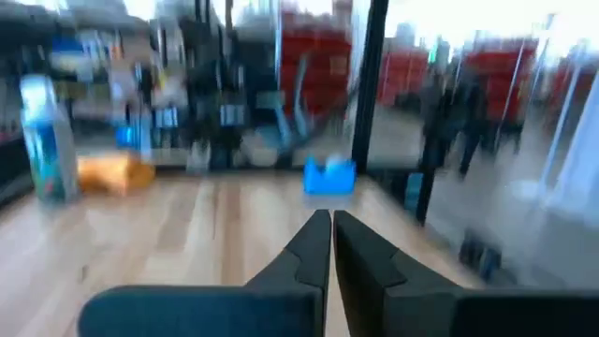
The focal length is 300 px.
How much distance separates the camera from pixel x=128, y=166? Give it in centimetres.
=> It's about 65.1 cm away.
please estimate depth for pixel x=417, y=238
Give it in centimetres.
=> About 56.3 cm.
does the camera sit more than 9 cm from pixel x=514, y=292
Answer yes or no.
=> No
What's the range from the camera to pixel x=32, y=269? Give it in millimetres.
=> It's 397 mm away.
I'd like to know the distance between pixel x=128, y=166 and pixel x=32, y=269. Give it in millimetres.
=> Close to 290 mm.
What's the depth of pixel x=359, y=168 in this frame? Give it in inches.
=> The camera is 34.0 in from pixel x=359, y=168.
